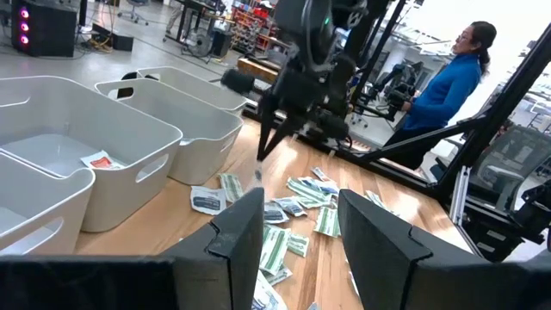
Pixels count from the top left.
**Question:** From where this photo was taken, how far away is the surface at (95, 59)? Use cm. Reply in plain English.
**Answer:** In camera coordinates, the surface at (95, 59) has a depth of 274.9 cm.

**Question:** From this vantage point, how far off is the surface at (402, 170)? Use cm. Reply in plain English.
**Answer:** Relative to the camera, the surface at (402, 170) sits at a depth of 74.6 cm.

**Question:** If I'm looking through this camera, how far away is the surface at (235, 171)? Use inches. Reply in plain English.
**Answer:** In camera coordinates, the surface at (235, 171) has a depth of 19.0 in.

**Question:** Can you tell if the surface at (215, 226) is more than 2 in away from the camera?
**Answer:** Yes.

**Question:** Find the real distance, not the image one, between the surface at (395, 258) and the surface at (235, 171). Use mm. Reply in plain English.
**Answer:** The straight-line distance between the surface at (395, 258) and the surface at (235, 171) is 430 mm.

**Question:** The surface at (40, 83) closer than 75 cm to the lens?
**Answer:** Yes.

